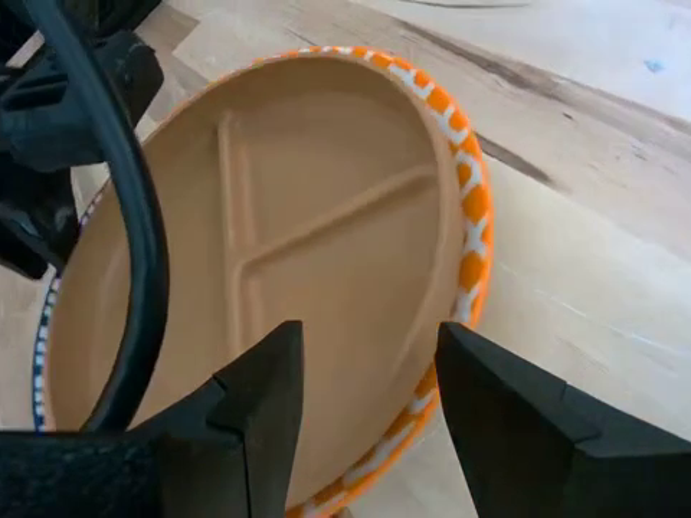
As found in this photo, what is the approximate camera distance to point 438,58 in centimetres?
22.6

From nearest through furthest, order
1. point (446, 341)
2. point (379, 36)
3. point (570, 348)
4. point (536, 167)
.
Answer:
point (446, 341)
point (570, 348)
point (536, 167)
point (379, 36)

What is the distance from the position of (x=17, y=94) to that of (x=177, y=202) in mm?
100

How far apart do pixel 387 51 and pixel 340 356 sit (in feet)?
0.536

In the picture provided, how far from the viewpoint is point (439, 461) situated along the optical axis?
0.149 meters

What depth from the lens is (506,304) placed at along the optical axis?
16.2 cm

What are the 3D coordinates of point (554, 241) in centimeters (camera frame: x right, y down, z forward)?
(7.2, -0.6, 16.5)

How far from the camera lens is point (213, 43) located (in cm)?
32.2

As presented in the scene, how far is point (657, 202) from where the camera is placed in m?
0.157

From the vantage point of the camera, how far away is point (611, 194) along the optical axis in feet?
0.538

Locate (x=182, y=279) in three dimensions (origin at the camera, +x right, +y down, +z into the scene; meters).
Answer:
(-0.075, 0.010, 0.210)

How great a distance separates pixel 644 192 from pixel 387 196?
0.084m

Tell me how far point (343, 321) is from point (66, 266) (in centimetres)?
13.3

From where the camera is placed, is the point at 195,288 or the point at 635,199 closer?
the point at 635,199

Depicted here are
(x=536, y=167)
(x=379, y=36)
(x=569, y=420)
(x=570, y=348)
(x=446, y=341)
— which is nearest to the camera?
(x=569, y=420)

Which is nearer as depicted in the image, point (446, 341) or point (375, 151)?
point (446, 341)

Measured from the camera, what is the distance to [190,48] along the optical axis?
0.332 meters

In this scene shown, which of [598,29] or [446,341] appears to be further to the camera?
[598,29]

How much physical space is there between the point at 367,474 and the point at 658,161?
139mm

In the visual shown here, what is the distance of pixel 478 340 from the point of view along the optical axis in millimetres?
93

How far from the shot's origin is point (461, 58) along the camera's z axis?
0.220 meters

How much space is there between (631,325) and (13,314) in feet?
1.079

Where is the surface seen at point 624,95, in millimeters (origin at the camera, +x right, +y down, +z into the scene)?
(102, -60, 178)
